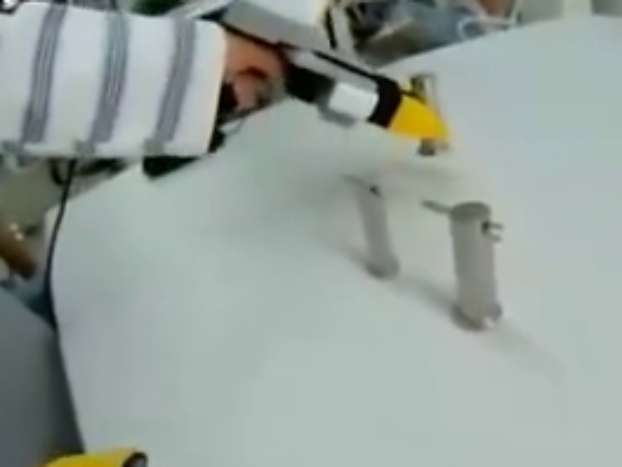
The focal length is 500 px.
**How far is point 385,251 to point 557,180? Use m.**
My estimate is 0.162 m.

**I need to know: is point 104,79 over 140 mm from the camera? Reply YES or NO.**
YES

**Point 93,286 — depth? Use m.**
Looks like 0.378 m.

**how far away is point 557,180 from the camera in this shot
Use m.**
It's roughly 0.346 m from the lens.

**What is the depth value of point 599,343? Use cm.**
Roughly 20.6 cm.

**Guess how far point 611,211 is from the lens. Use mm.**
Approximately 293 mm.

